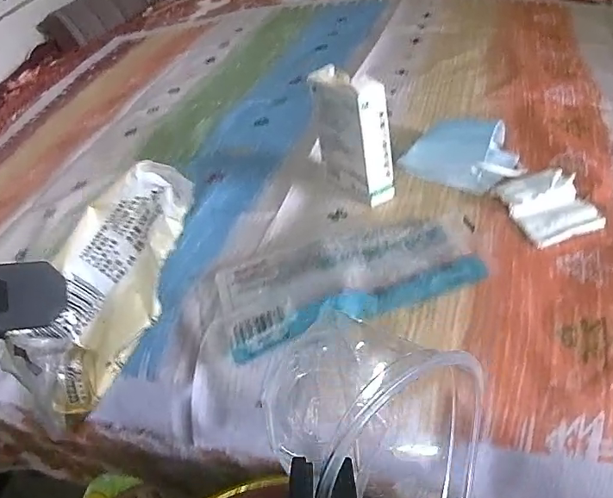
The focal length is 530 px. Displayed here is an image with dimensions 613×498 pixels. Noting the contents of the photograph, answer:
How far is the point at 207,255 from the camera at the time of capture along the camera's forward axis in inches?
17.04

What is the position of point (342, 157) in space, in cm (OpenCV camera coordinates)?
(3.0, -7.7, 43.7)

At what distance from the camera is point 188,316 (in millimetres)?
379

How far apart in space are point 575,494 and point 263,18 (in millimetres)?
942

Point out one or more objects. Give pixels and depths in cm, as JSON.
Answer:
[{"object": "flat blue-and-white packet", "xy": [348, 284], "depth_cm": 35.9}]

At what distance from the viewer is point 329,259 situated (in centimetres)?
38.6

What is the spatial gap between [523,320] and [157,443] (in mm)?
281

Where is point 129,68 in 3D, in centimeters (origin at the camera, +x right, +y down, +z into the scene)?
(-33.4, -35.7, 94.2)

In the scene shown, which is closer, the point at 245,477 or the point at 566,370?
the point at 566,370

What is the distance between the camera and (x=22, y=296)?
133 millimetres

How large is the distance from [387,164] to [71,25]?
1176 mm

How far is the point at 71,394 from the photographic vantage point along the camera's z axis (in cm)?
13.6

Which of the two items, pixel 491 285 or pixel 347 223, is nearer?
pixel 491 285

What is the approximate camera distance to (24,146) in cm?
79.2

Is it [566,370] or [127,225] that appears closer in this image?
[127,225]

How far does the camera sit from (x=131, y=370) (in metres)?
0.36

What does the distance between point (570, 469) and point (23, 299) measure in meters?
0.28

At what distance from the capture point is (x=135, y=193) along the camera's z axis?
14.5cm
